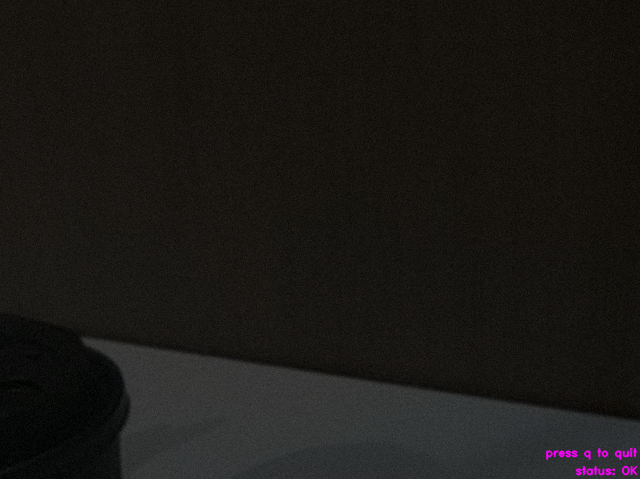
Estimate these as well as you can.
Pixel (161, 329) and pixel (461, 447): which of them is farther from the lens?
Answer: Pixel (161, 329)
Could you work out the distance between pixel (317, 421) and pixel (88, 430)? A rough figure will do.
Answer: 180mm
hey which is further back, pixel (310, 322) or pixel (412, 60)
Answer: Pixel (310, 322)
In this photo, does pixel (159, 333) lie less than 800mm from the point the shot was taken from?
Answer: Yep
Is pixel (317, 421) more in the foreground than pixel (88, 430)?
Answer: Nope
